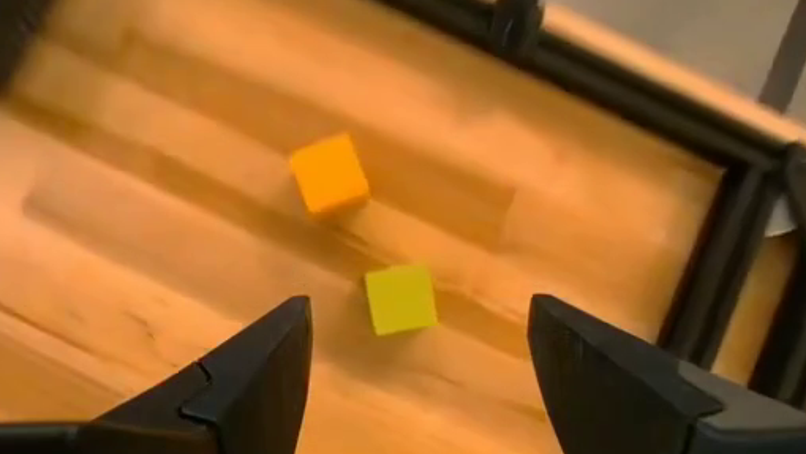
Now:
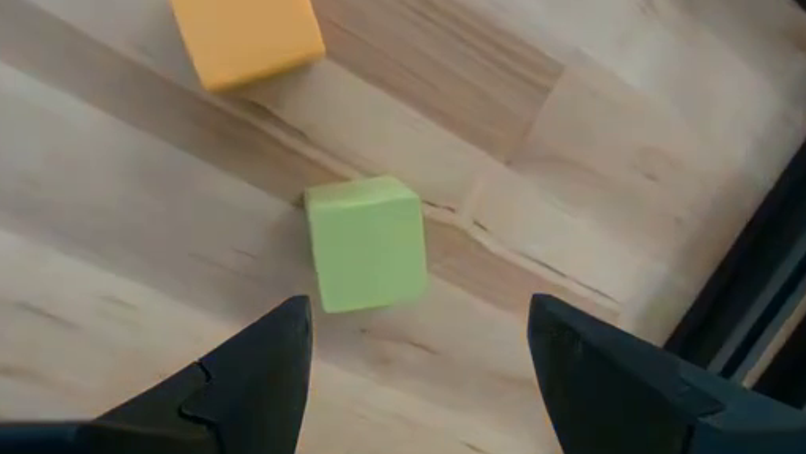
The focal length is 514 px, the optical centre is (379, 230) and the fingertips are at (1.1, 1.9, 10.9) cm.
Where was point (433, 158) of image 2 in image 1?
[441, 252]
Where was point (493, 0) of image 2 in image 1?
[465, 160]
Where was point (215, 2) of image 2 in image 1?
[317, 171]
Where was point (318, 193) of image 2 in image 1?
[370, 273]
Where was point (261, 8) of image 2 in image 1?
[338, 172]
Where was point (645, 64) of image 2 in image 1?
[569, 187]
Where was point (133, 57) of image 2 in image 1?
[272, 206]
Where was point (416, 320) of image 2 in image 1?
[444, 360]
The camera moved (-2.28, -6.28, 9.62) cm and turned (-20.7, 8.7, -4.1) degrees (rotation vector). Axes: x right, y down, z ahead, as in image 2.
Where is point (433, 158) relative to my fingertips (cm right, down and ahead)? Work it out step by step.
In image 1: (441, 252)
Lens distortion: small
Corrected for the turn = (441, 252) rotated by (20.7, -8.7, 4.1) degrees = (368, 63)
Shift in y = 63 - 158 = -95 px
Pixels from centre = 63 - 230 = -167 px
Depth = (focal length × move down - pixels from centre × move ahead) / shift = (514 × (-6.28) - (-167) × 9.62) / (-95) = (-3227.92 - (-1606.54)) / (-95) = -1621.38 / (-95) = 17.1 cm
Right of the camera = (x - centre x) × depth / focal length = (433 - 379) × 17.1 / 514 = 1.8 cm
Down from the camera = (y - centre y) × depth / focal length = (158 - 230) × 17.1 / 514 = -2.4 cm
Offset = (right, down, depth) - fingertips = (1.8, -2.4, 17.1) - (1.1, 1.9, 10.9) = (0.7, -4.3, 6.2) cm
Is that point where the fingertips would close? no
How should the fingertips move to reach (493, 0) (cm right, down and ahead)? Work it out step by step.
In image 1: (465, 160)
Lens distortion: small
Corrected for the turn = (465, 160) rotated by (20.7, -8.7, 4.1) degrees = (403, -41)
Shift in x = 403 - 493 = -90 px
Pixels from centre = 403 - 379 = 24 px
Depth = (focal length × move right - pixels from centre × move ahead) / shift = (514 × (-2.28) - 24 × 9.62) / (-90) = (-1171.92 - 230.88) / (-90) = -1402.8 / (-90) = 15.6 cm
Right of the camera = (x - centre x) × depth / focal length = (493 - 379) × 15.6 / 514 = 3.5 cm
Down from the camera = (y - centre y) × depth / focal length = (0 - 230) × 15.6 / 514 = -7.0 cm
Offset = (right, down, depth) - fingertips = (3.5, -7.0, 15.6) - (1.1, 1.9, 10.9) = (2.4, -8.9, 4.7) cm
Is that point where the fingertips would close? no
